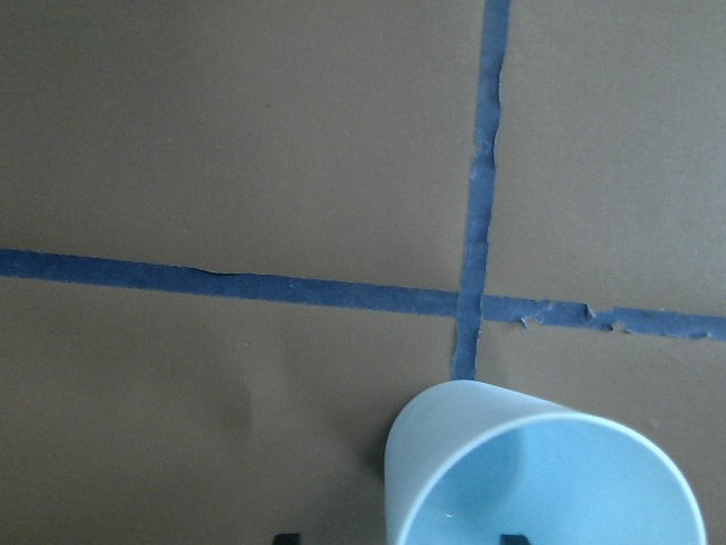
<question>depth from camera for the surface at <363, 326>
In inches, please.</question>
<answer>7.8</answer>
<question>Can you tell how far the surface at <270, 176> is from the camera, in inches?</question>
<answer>7.6</answer>
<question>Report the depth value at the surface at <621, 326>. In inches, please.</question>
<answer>8.2</answer>
